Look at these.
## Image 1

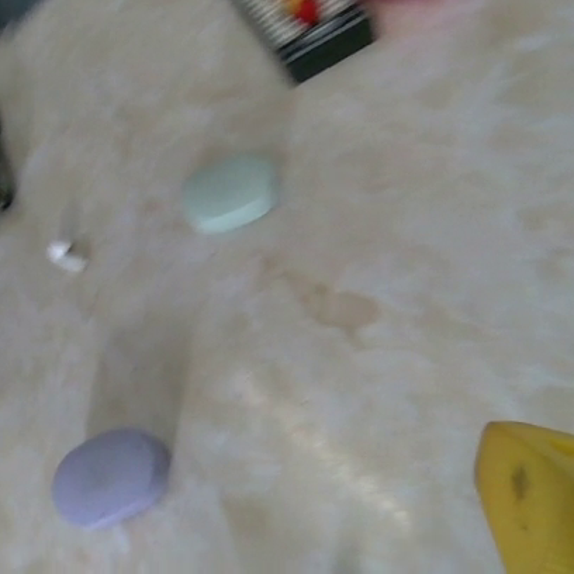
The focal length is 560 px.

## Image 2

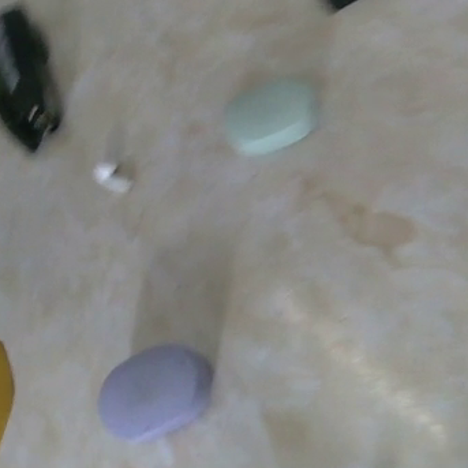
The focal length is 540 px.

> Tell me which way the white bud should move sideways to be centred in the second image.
Right
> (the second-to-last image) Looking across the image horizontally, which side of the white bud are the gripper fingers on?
Right
